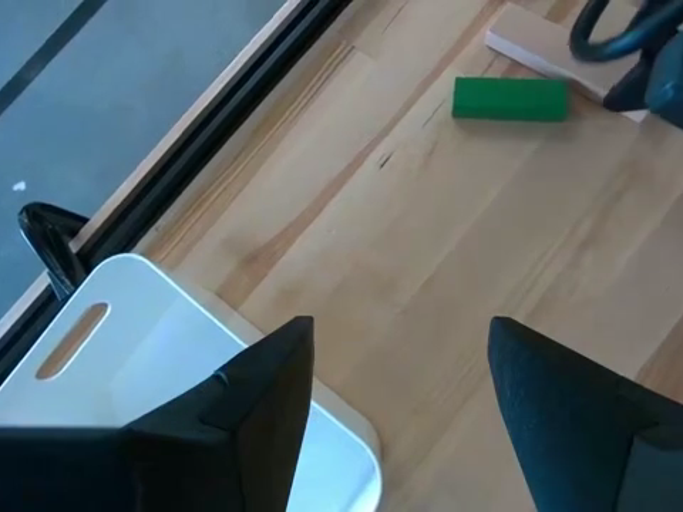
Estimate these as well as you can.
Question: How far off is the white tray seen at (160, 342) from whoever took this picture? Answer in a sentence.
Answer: Seen from the camera, the white tray seen at (160, 342) lies at a depth of 32.4 centimetres.

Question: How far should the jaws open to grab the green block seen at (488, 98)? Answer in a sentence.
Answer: The width of the green block seen at (488, 98) is 2.8 centimetres.

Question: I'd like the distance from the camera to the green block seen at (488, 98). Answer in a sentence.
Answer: Seen from the camera, the green block seen at (488, 98) lies at a depth of 31.3 centimetres.

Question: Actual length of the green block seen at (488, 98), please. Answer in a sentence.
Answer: At full length, the green block seen at (488, 98) measures close to 7.5 centimetres.

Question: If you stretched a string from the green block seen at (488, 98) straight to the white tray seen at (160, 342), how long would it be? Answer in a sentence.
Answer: Measured point to point, the green block seen at (488, 98) and the white tray seen at (160, 342) are 28.4 centimetres apart.

